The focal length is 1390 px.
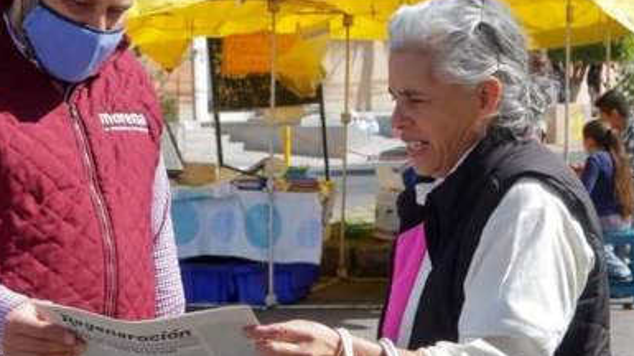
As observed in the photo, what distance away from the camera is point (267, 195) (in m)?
10.4

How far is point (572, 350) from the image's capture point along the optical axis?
2.21 meters

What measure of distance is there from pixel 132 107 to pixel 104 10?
24 centimetres

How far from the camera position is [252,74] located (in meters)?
11.7

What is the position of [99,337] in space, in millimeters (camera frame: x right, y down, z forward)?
(-342, 250, 2174)

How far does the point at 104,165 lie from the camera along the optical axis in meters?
2.50

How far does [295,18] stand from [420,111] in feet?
32.6

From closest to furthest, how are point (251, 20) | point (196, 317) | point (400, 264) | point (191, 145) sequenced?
1. point (196, 317)
2. point (400, 264)
3. point (251, 20)
4. point (191, 145)

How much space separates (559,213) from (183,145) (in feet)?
112

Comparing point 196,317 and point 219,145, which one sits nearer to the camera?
point 196,317

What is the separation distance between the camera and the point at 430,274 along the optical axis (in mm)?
2260

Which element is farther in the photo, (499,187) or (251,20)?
(251,20)

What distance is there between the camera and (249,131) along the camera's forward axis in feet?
41.2

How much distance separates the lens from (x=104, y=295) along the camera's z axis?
2.45 meters

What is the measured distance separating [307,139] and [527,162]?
12.8 m

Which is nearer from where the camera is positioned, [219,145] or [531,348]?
[531,348]

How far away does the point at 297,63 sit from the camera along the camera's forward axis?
1164 centimetres

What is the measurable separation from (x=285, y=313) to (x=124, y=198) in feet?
26.3

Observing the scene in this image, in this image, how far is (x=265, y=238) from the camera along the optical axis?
10.4 m

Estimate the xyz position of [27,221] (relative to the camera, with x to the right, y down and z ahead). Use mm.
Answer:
(-494, 74, 2352)

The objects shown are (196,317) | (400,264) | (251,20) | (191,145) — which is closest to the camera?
(196,317)

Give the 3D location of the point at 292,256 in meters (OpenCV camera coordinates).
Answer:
(-0.19, 0.59, 10.44)

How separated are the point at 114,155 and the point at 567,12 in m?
8.43
